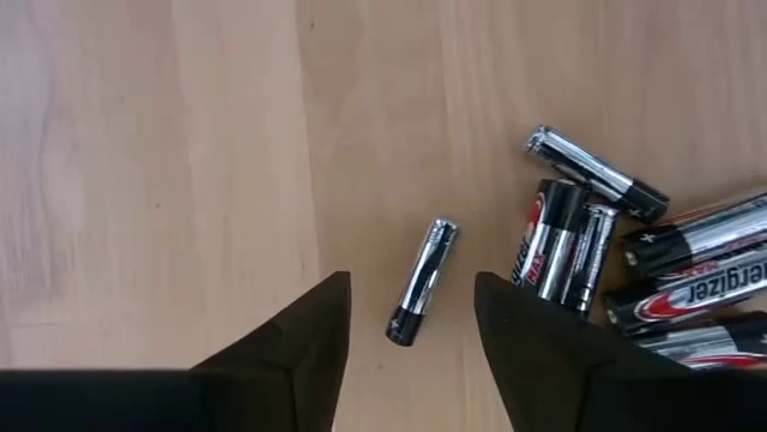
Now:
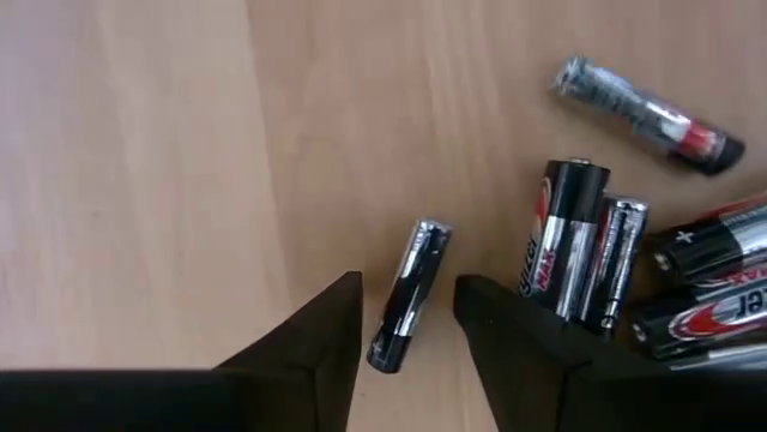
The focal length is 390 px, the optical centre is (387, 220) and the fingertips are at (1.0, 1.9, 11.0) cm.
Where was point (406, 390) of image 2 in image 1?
[418, 362]
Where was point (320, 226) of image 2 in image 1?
[354, 221]
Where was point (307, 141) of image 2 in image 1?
[343, 150]
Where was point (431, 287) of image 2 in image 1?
[442, 273]
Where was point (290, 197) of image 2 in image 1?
[325, 196]
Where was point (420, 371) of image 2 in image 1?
[429, 345]
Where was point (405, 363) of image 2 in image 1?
[418, 337]
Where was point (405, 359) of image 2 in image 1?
[418, 334]
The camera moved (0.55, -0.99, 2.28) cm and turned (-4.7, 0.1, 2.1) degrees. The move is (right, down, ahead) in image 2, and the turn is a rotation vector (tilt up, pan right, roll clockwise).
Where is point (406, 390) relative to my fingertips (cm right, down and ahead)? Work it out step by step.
Same point in image 1: (418, 362)
Lens distortion: small
Without the rotation = (418, 362) rotated by (4.7, -0.1, -2.1) degrees = (421, 326)
Shift in y = 326 − 390 = -64 px
Pixels from centre = 326 − 220 = 106 px
Depth = (focal length × move down − pixels from centre × move ahead) ÷ shift = (390 × (-0.99) − 106 × 2.28) ÷ (-64) = (-386.1 − 241.68) ÷ (-64) = -627.78 ÷ (-64) = 9.8 cm
Right of the camera = (x − centre x) × depth ÷ focal length = (406 − 387) × 9.8 ÷ 390 = 0.5 cm
Down from the camera = (y − centre y) × depth ÷ focal length = (390 − 220) × 9.8 ÷ 390 = 4.3 cm
From the fingertips = (right, down, depth) − fingertips = (0.5, 4.3, 9.8) − (1.0, 1.9, 11.0) = (-0.5, 2.4, -1.2) cm
If I closed now, would that point be between the fingertips? no
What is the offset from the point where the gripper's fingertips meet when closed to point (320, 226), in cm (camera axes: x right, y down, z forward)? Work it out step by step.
Same point in image 1: (354, 221)
Lens distortion: small
Without the rotation = (354, 221) rotated by (4.7, -0.1, -2.1) degrees = (353, 190)
Shift in y = 190 − 226 = -36 px
Pixels from centre = 190 − 220 = -30 px
Depth = (focal length × move down − pixels from centre × move ahead) ÷ shift = (390 × (-0.99) − (-30) × 2.28) ÷ (-36) = (-386.1 − (-68.4)) ÷ (-36) = -317.7 ÷ (-36) = 8.8 cm
Right of the camera = (x − centre x) × depth ÷ focal length = (320 − 387) × 8.8 ÷ 390 = -1.5 cm
Down from the camera = (y − centre y) × depth ÷ focal length = (226 − 220) × 8.8 ÷ 390 = 0.1 cm
From the fingertips = (right, down, depth) − fingertips = (-1.5, 0.1, 8.8) − (1.0, 1.9, 11.0) = (-2.5, -1.8, -2.2) cm
If I closed now, would that point be between the fingertips? no
